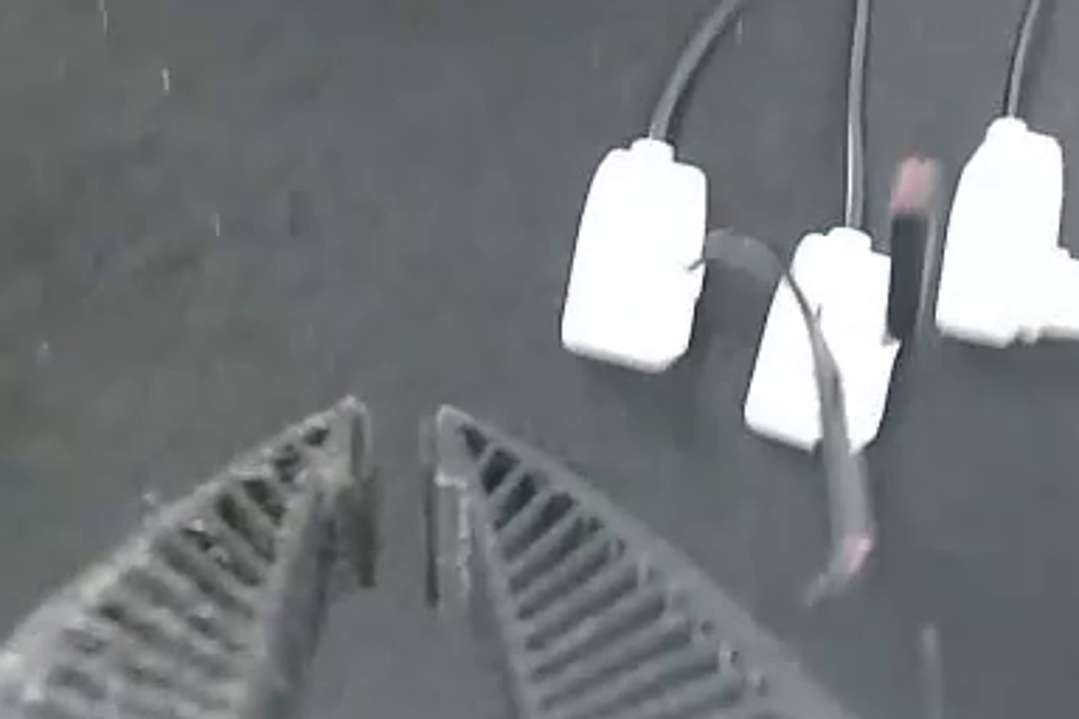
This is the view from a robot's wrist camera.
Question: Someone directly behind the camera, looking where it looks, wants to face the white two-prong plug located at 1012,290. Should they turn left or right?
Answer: right

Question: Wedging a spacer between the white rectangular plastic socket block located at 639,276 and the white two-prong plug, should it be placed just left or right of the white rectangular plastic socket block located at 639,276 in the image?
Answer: right

